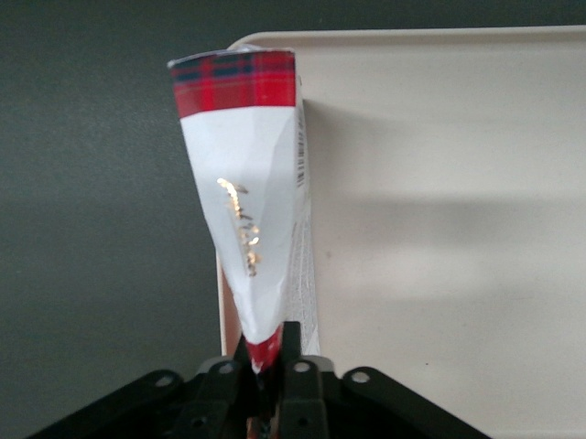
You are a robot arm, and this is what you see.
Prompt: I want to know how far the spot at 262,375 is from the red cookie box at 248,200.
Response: 6 cm.

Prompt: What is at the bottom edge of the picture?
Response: A black robotic gripper

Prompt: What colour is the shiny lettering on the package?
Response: Gold

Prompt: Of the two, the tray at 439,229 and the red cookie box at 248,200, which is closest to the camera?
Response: The red cookie box.

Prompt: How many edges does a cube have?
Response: Twelve

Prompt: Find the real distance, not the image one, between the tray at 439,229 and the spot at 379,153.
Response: 6 cm.

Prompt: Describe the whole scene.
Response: A black gripper is holding a white package with red ends, a plaid band and shiny lettering. It is over the left edge of a pale, shallow tray or bin, which sits on a dark grey-green surface.

